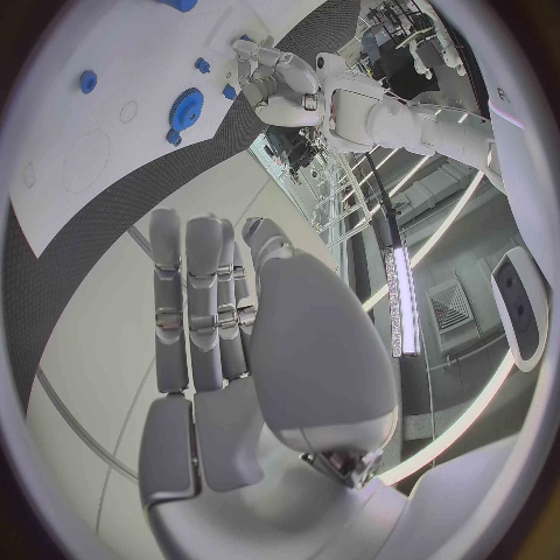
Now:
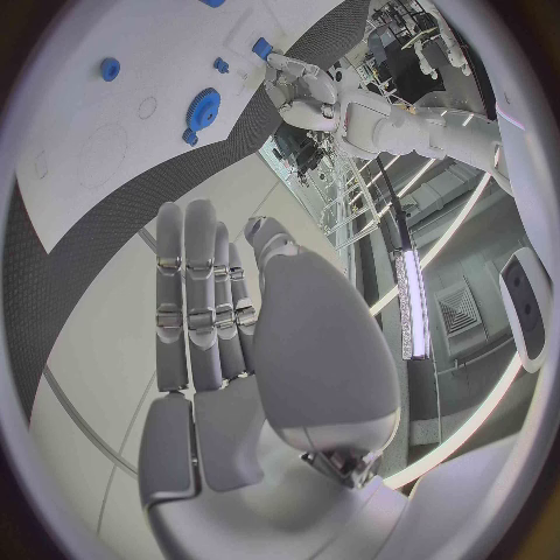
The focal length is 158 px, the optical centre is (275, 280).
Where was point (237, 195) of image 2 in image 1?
[228, 193]
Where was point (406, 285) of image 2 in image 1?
[395, 281]
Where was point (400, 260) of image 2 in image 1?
[390, 257]
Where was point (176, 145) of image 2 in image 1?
[160, 146]
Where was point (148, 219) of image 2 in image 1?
[136, 219]
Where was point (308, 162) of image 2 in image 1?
[300, 160]
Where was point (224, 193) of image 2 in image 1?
[215, 191]
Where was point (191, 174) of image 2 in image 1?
[178, 173]
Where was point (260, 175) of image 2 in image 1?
[251, 173]
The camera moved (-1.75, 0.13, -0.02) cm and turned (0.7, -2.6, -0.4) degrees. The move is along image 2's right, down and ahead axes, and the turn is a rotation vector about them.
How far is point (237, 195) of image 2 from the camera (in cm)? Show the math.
Match in image 1: (228, 193)
Lens distortion: too large to triangulate
Depth by eye ≈ 128.9 cm
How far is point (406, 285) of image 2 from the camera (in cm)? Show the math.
Match in image 1: (395, 281)
Lens distortion: too large to triangulate
Depth by eye ≈ 52.1 cm
